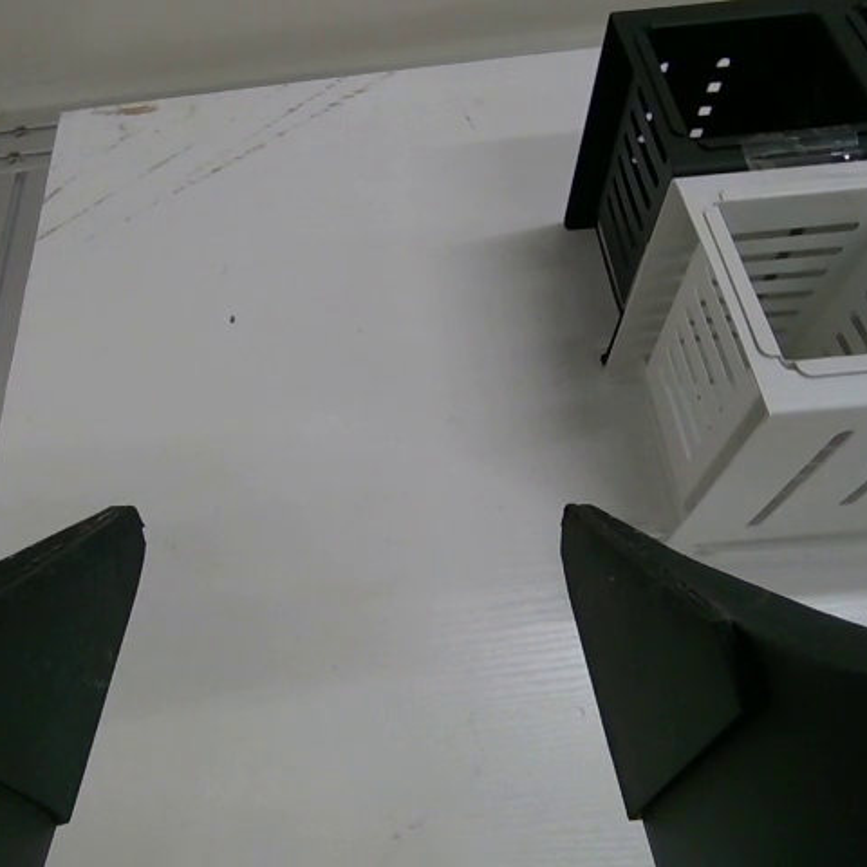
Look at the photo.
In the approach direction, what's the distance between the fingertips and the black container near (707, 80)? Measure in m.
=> 0.258 meters
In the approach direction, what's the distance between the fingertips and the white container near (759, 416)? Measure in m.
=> 0.064 meters
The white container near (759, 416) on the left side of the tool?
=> no
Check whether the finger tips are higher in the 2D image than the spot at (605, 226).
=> no
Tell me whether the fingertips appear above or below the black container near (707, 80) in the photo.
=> below
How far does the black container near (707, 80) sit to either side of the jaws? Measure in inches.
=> right 6.4 inches
